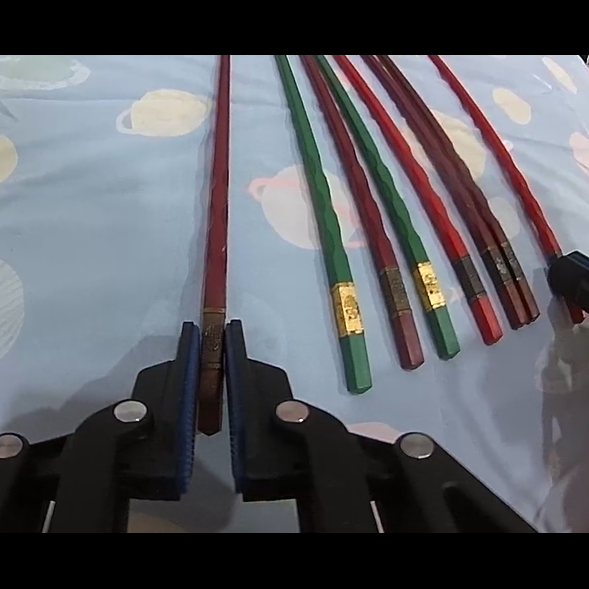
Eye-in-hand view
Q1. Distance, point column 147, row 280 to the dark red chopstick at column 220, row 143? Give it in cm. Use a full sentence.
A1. A string stretched from point column 147, row 280 to the dark red chopstick at column 220, row 143 would measure 6.9cm.

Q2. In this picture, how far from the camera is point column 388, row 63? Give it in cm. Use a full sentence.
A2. From the lens, point column 388, row 63 is about 21.6cm away.

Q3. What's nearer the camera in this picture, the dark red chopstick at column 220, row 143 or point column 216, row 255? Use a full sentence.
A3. The nearer to the camera, of the dark red chopstick at column 220, row 143 and point column 216, row 255, is point column 216, row 255.

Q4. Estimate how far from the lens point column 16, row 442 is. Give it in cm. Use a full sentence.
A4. The scene depth at point column 16, row 442 is 5.9cm.

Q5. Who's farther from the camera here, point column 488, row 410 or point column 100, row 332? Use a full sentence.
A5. Between point column 100, row 332 and point column 488, row 410, the one that lies farther from the camera is point column 488, row 410.

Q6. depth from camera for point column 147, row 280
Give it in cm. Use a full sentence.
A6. The z-distance from the camera to point column 147, row 280 is 13.8cm.

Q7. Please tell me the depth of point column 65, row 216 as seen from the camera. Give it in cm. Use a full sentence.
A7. Point column 65, row 216 has a depth from the camera of 13.8cm.

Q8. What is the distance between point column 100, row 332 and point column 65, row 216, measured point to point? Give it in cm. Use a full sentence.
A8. Point column 100, row 332 and point column 65, row 216 sit about 5.0cm from each other.

